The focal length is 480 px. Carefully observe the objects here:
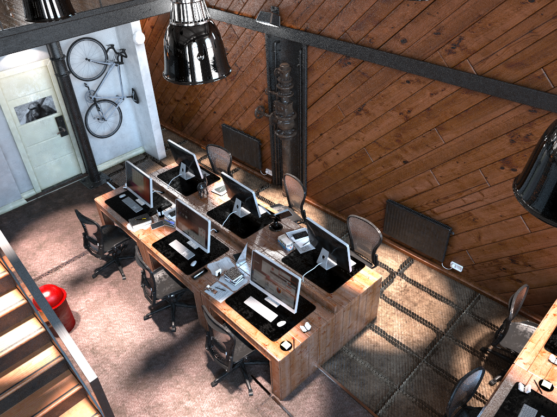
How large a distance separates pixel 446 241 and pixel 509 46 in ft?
8.69

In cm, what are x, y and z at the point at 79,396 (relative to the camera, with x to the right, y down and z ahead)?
(-203, 193, 493)

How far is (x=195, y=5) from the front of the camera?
9.36ft

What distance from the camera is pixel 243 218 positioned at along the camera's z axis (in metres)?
6.85

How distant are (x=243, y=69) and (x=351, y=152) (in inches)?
94.5

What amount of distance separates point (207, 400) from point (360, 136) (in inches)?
159

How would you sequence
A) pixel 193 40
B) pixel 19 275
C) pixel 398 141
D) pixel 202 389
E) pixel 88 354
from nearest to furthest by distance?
pixel 193 40 < pixel 19 275 < pixel 202 389 < pixel 88 354 < pixel 398 141

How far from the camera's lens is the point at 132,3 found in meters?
7.13

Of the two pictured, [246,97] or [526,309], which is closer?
[526,309]

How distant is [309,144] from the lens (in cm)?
774

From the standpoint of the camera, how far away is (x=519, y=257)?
595 cm

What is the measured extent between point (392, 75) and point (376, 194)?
1.85 metres

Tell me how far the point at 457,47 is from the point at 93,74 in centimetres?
621

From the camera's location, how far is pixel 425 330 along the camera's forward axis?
20.0 feet

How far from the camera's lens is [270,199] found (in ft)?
27.8

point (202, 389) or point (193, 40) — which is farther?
point (202, 389)

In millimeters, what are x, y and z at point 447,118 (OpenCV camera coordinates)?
(2031, -1085, 5781)

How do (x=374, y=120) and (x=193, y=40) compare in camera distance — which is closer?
(x=193, y=40)

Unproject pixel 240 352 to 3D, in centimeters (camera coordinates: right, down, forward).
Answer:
(-42, 160, 536)

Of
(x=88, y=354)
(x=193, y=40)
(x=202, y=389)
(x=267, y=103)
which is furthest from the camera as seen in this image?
(x=267, y=103)

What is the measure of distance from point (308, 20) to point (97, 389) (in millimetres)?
5199

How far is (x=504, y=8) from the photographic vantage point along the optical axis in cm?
479

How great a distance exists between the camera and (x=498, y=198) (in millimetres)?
5792
